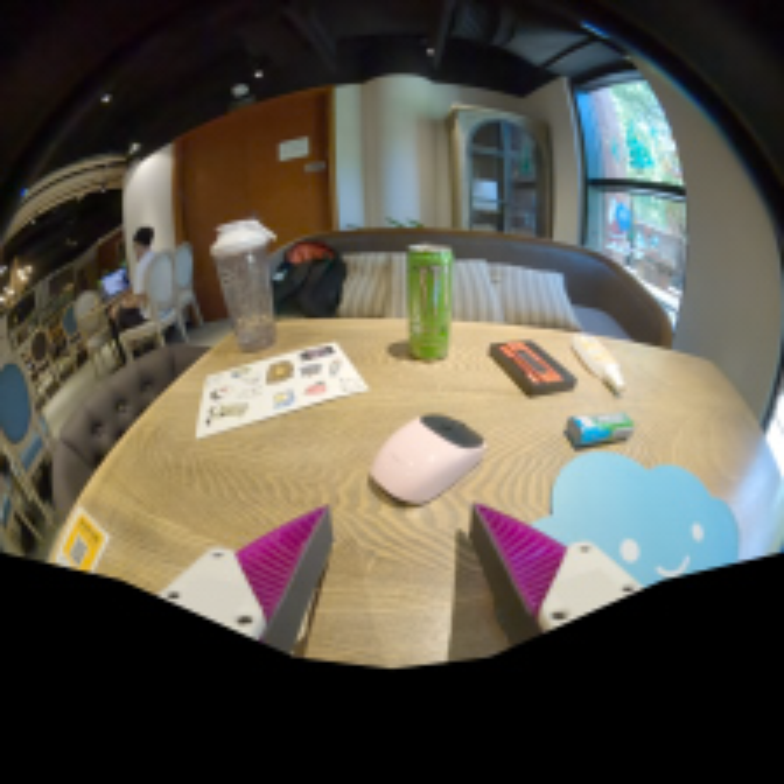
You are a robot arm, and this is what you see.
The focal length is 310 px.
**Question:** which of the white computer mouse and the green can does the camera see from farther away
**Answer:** the green can

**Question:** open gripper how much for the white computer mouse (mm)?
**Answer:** 62 millimeters

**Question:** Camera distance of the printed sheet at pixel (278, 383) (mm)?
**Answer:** 383 millimeters

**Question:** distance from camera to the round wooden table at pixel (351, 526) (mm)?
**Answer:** 210 millimeters

